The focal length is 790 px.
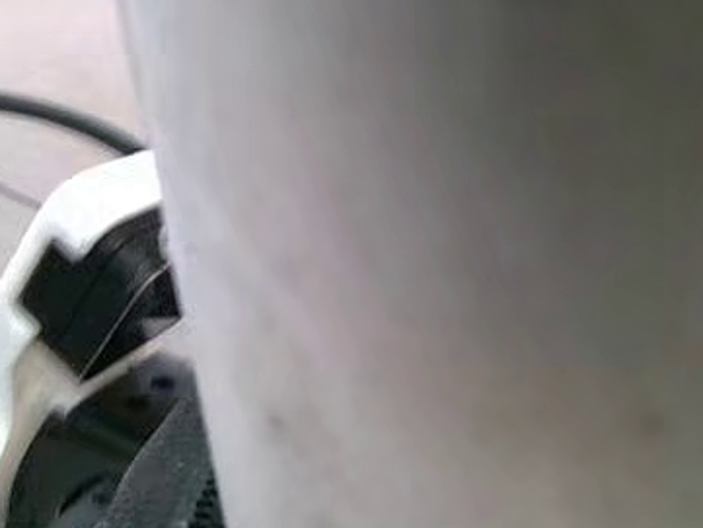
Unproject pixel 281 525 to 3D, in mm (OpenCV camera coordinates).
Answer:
(-6, 21, 66)

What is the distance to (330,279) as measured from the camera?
5.4 cm

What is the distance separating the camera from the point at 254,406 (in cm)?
6.4

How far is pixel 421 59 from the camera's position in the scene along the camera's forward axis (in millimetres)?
45

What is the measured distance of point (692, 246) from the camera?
4.7 cm

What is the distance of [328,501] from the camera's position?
6.3cm

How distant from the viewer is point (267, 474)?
65mm

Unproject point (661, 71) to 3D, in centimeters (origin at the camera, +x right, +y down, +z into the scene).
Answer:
(1.7, -1.1, 4.3)

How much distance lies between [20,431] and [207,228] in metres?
0.156

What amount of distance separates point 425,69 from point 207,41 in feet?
0.049

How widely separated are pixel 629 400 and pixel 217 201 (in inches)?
1.24

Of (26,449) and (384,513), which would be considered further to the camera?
(26,449)

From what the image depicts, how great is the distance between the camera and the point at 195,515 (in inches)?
2.81

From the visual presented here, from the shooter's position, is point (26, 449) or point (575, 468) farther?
point (26, 449)

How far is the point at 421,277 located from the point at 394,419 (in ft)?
0.039

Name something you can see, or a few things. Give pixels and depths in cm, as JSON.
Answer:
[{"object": "leg", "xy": [571, 191], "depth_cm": 4.7}]

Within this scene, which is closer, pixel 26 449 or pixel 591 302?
pixel 591 302

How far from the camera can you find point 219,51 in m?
0.051
